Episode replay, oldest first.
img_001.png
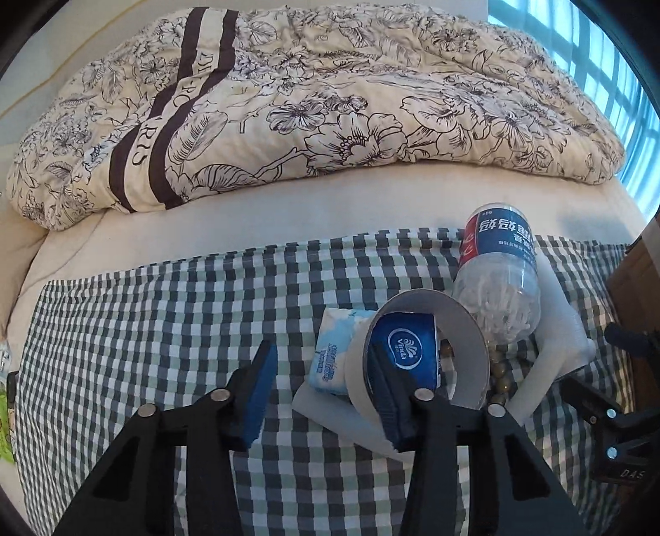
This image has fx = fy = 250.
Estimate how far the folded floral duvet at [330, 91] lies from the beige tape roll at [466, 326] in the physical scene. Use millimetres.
297 millimeters
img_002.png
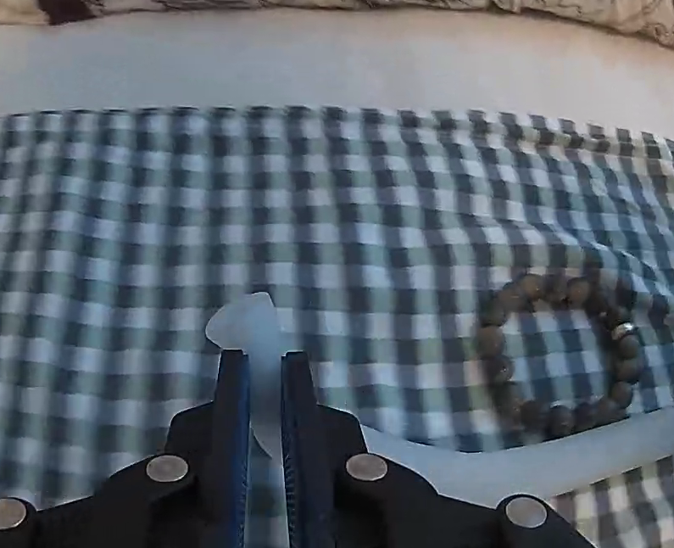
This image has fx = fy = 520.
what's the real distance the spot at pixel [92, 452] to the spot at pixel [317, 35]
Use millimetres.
251 millimeters
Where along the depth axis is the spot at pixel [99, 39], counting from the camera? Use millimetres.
274 millimeters
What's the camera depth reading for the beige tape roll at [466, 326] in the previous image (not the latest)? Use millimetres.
128 millimeters
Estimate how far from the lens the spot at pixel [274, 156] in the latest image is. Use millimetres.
230 millimeters
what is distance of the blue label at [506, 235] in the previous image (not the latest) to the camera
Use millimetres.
124 millimeters
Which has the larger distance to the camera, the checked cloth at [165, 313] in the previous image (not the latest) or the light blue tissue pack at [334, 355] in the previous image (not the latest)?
the checked cloth
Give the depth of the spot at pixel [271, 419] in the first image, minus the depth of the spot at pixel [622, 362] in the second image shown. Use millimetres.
-61 millimeters
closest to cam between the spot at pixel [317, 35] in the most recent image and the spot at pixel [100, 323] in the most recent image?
the spot at pixel [100, 323] in the most recent image
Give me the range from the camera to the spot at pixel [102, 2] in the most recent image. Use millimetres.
279 millimeters
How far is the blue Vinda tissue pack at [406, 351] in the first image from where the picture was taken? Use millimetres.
129 millimeters
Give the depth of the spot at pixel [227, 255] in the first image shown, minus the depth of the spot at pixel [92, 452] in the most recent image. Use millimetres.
53 millimeters
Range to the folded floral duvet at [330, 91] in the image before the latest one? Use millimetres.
249 millimeters
